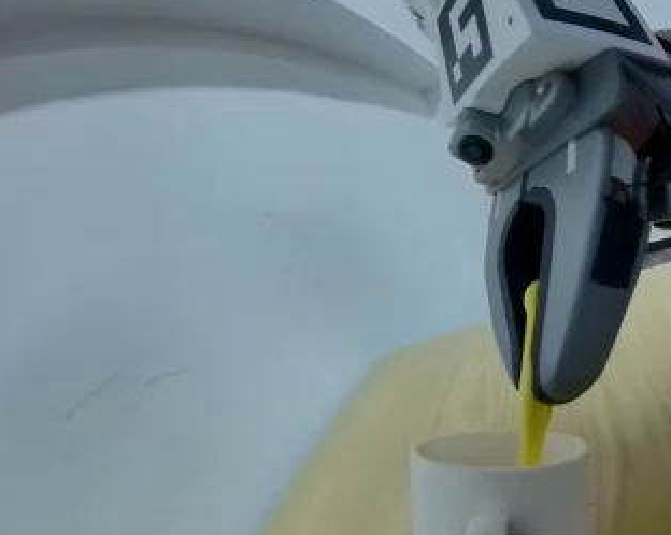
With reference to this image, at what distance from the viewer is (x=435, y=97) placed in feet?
5.003

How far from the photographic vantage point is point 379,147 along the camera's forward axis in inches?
38.23

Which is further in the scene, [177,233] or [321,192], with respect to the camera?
[321,192]

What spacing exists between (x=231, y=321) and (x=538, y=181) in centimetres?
41.2

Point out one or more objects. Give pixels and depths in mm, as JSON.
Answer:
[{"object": "brush", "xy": [530, 400], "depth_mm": 102}]

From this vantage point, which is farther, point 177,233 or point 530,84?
point 177,233

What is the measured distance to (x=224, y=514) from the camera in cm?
32.3

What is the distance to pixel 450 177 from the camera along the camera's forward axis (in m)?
1.410

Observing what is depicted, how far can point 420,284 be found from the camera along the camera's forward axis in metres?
0.867

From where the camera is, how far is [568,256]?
97 millimetres

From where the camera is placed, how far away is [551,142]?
0.119m

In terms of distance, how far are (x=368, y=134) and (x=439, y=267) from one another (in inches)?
17.32

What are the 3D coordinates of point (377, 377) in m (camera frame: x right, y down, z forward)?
(0.065, 0.184, 0.538)

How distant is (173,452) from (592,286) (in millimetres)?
409

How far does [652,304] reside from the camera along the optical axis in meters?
0.246

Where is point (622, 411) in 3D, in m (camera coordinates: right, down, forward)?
(0.204, 0.096, 0.156)

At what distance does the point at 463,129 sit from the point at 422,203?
0.956m

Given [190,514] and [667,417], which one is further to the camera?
[190,514]
